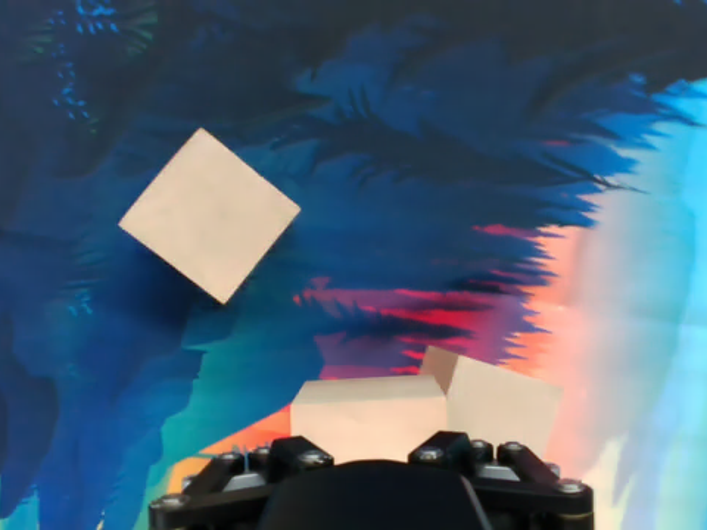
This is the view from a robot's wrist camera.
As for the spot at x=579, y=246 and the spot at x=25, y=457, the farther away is the spot at x=579, y=246.
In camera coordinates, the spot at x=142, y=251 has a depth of 363 millimetres.
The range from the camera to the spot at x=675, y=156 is 417 millimetres.
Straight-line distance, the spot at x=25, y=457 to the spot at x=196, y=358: 99 millimetres.
